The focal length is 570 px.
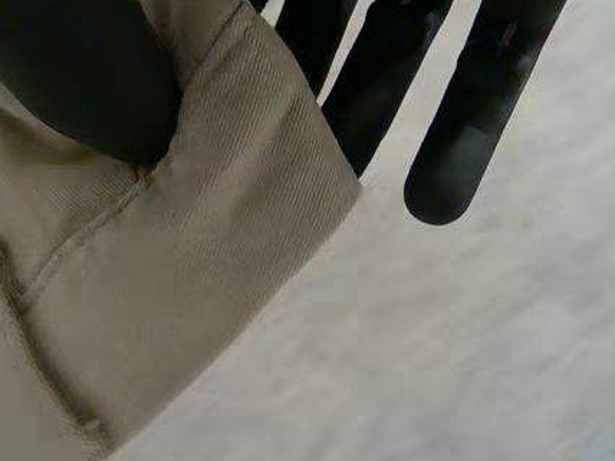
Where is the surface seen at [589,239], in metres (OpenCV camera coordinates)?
(0.287, 0.008, 0.601)

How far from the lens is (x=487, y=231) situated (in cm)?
60.1

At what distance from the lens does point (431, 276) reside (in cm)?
59.6

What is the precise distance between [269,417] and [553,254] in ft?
1.091

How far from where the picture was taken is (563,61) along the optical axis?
1.993ft

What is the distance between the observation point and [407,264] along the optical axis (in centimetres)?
59.6

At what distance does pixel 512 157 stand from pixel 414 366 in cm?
23.9

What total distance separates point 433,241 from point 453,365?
0.125m

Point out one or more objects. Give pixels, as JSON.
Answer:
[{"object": "beige cloth", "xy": [23, 339]}]

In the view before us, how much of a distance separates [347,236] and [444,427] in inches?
8.35

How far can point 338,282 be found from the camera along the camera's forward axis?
592mm

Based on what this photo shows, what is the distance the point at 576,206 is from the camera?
603mm

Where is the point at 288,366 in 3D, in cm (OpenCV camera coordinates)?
(-2.0, 13.8, 58.0)

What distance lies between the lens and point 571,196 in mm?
603

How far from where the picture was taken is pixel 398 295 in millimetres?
592
